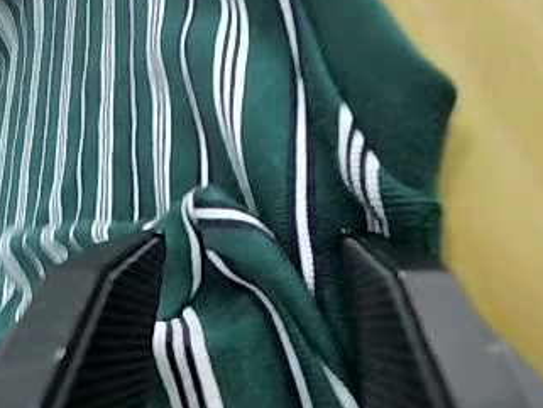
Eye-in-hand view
depth reading for pixel x=391, y=26 - 11.3 centimetres
pixel x=163, y=17 distance from lens - 18.1 centimetres
pixel x=286, y=17/pixel x=351, y=317 farther from lens - pixel x=286, y=17
